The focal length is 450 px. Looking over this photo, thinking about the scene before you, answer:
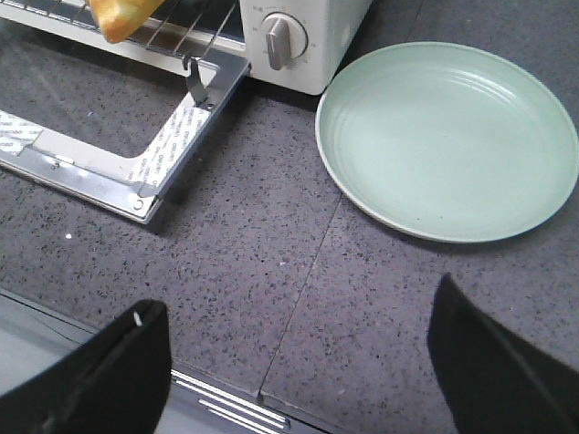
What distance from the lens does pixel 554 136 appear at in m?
0.353

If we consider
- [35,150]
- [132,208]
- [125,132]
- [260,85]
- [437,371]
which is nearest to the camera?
[437,371]

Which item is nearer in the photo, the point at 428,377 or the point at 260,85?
the point at 428,377

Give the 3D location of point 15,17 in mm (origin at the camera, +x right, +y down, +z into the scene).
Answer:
(-247, -180, 403)

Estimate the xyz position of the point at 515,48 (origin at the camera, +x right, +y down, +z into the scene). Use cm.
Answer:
(21.6, -16.1, 43.1)

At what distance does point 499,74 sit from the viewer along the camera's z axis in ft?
1.255

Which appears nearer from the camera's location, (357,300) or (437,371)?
(437,371)

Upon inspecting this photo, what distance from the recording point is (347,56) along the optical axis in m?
0.429

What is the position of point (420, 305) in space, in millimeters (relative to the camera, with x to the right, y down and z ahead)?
(87, 59, 303)

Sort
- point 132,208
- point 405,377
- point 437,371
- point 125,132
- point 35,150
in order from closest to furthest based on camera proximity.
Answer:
1. point 437,371
2. point 405,377
3. point 132,208
4. point 35,150
5. point 125,132

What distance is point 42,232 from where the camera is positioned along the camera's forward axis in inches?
13.18

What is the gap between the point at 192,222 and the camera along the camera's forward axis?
33.7 cm

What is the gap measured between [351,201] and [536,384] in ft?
0.905

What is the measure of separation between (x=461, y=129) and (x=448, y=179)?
0.176 ft

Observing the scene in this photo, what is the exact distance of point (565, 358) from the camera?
0.285 meters

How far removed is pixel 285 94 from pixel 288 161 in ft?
0.249

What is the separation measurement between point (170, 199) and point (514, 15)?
15.28 inches

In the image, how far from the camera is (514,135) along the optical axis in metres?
0.367

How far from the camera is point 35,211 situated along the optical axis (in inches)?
13.55

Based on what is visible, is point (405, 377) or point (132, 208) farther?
point (132, 208)

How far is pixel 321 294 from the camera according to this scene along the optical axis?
308mm

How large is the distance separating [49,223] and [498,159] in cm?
34.8

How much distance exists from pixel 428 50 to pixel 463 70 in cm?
3.5
